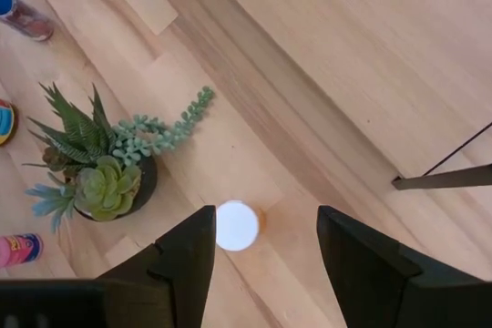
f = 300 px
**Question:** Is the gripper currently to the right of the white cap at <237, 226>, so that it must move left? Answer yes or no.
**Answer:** Yes.

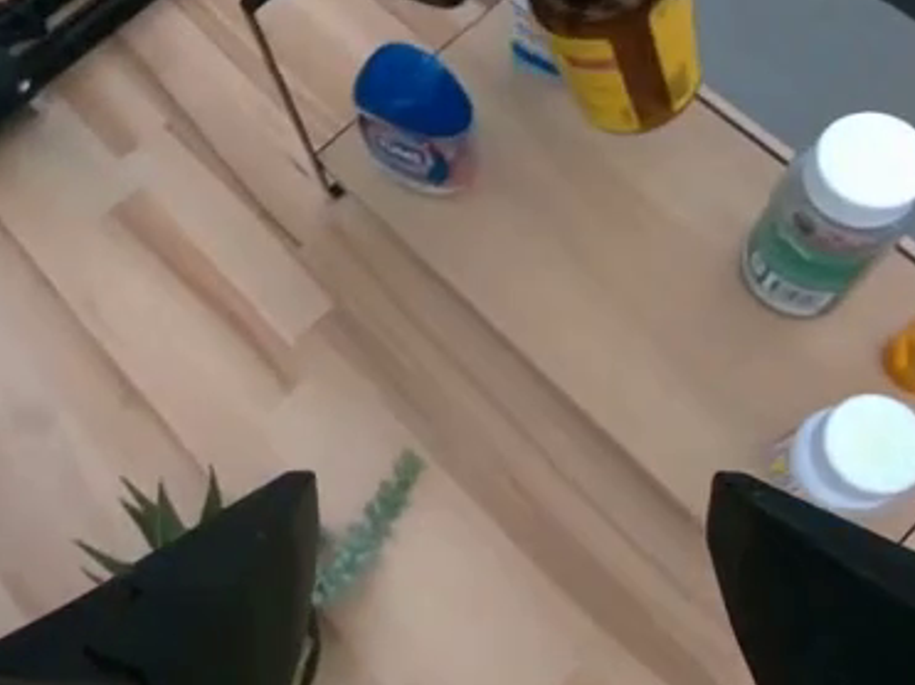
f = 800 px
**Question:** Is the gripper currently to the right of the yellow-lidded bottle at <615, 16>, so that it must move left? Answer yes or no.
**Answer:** No.

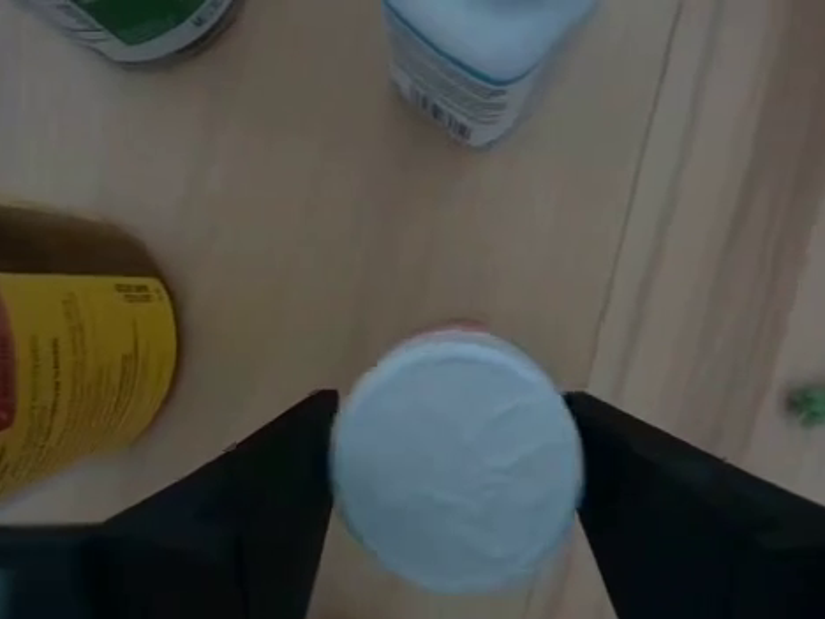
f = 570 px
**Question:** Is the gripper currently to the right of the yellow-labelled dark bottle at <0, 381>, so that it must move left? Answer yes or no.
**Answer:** Yes.

